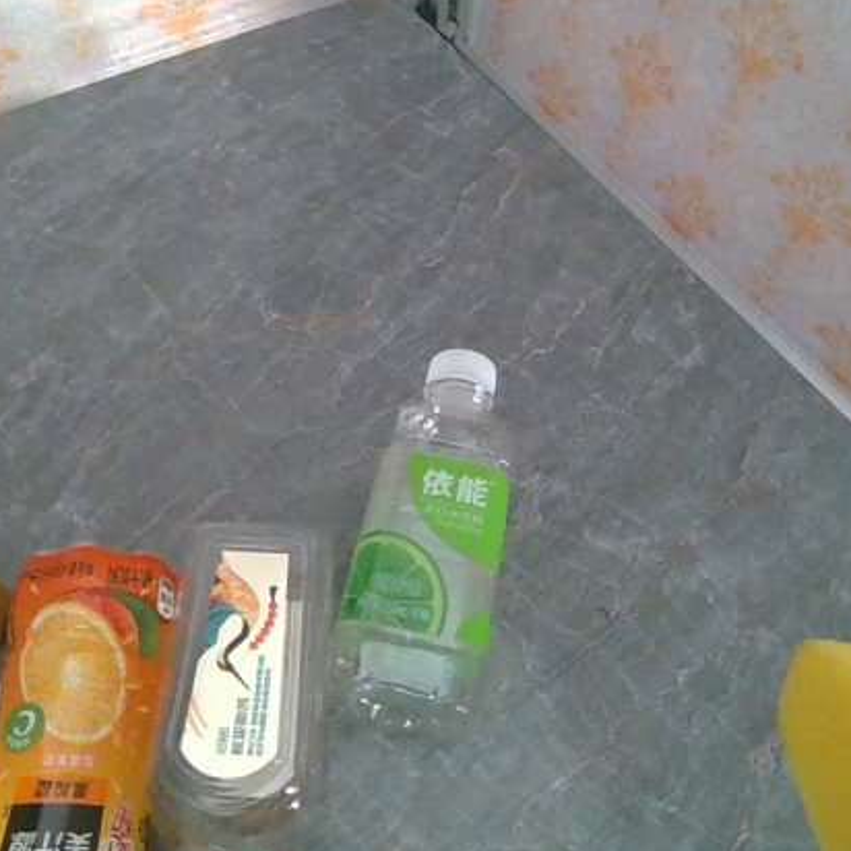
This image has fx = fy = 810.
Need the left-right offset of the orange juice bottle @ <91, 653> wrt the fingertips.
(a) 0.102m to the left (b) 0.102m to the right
(a) 0.102m to the left
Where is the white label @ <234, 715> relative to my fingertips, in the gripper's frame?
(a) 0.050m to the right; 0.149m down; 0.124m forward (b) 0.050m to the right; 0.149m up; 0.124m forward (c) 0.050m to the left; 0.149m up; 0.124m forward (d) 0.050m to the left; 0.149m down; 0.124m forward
(d) 0.050m to the left; 0.149m down; 0.124m forward
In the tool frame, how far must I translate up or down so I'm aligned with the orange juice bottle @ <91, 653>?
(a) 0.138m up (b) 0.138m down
(b) 0.138m down
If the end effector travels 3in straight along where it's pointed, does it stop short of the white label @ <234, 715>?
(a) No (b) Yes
(b) Yes
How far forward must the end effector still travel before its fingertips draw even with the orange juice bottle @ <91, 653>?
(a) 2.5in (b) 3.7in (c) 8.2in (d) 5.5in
(d) 5.5in
